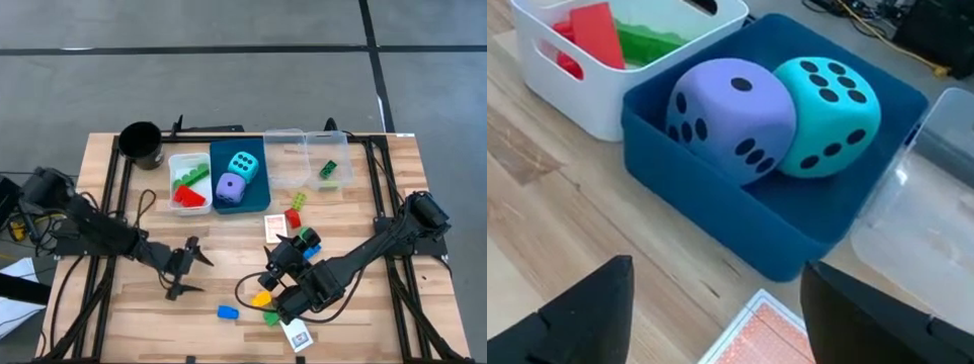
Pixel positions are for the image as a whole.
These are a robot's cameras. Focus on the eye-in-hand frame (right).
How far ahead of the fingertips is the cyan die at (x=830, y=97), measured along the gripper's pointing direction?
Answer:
27.1 centimeters.
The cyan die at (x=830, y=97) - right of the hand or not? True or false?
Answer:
true
